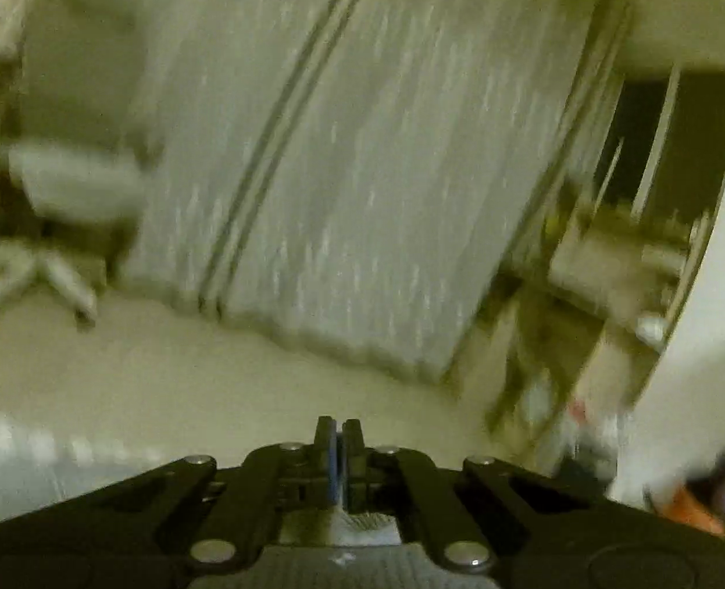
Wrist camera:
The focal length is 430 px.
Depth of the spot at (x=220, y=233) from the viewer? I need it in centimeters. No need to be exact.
160 centimeters
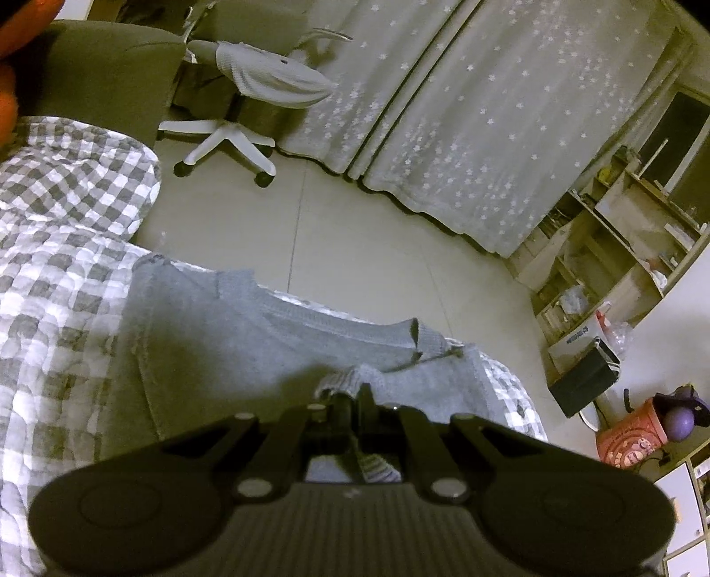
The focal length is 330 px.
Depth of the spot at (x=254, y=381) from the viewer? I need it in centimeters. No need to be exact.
18 centimeters
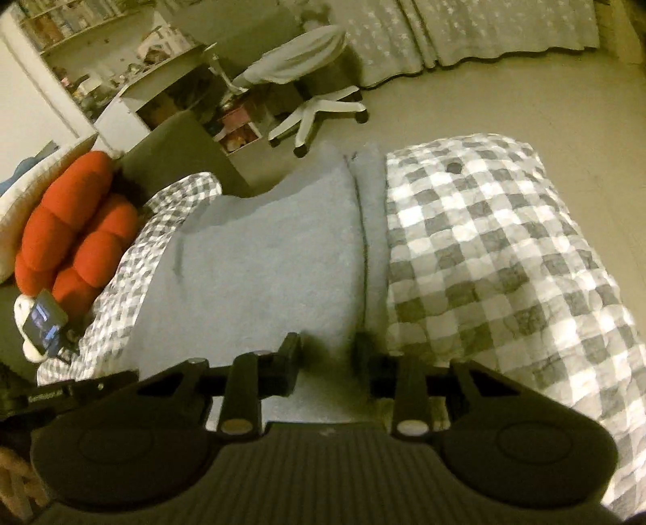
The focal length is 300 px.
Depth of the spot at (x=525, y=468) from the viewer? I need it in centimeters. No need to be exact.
4 centimeters
